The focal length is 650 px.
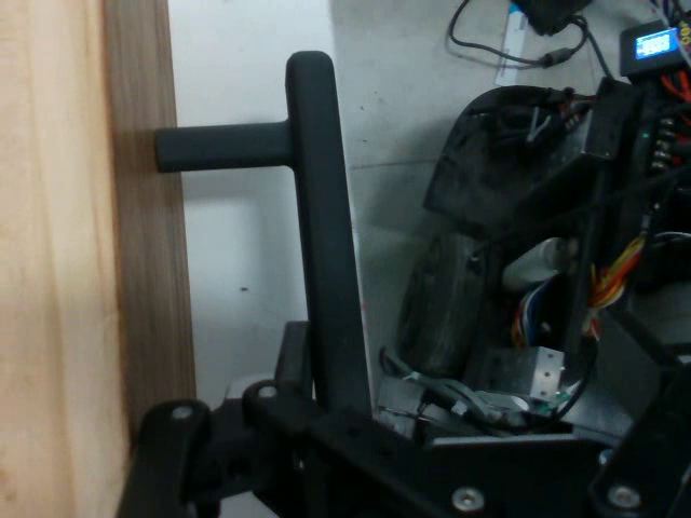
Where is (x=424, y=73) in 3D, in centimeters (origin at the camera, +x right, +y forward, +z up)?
(10.1, 84.3, 23.8)

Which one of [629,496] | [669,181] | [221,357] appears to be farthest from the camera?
[669,181]

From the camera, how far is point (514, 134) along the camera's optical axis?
682 millimetres

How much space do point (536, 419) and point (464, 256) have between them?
179 millimetres

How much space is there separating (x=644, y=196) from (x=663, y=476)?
20.31 inches

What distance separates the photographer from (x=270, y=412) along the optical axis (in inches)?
5.07

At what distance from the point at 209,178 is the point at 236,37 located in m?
0.064

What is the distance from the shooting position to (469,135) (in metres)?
0.715

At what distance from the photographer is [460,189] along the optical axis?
2.342ft

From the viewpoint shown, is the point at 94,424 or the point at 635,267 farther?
the point at 635,267

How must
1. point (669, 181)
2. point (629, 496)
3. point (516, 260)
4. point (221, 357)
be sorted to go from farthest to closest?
point (516, 260), point (669, 181), point (221, 357), point (629, 496)

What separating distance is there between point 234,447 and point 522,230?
0.577m

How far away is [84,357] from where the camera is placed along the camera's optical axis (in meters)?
0.110

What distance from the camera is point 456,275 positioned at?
0.675m

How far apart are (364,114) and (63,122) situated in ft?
2.410

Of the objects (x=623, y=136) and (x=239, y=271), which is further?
(x=623, y=136)

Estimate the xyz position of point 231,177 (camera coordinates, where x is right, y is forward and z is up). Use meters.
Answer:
(-0.047, 0.266, 0.033)

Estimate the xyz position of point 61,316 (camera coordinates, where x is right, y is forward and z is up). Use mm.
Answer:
(-48, 111, -10)

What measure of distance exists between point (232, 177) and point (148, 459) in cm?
16.7

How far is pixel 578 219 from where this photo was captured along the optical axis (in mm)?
598

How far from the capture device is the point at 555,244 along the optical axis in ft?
1.992

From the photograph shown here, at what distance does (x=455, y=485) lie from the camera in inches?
3.89

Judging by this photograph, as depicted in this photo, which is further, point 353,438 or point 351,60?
point 351,60
